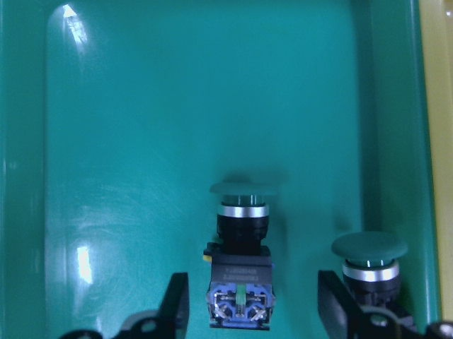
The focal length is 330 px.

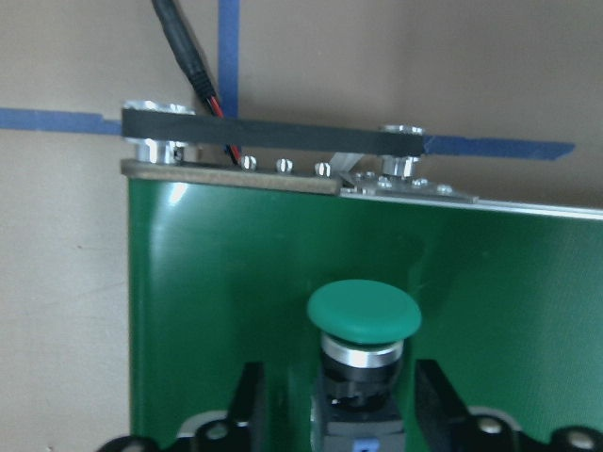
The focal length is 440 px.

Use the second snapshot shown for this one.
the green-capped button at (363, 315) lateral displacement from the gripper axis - 0.3 inches right
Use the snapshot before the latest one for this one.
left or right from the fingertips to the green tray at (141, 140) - left
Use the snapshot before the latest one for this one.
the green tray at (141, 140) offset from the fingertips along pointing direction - 2.2 inches
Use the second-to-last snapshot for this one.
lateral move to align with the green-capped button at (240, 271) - 0.2 inches left
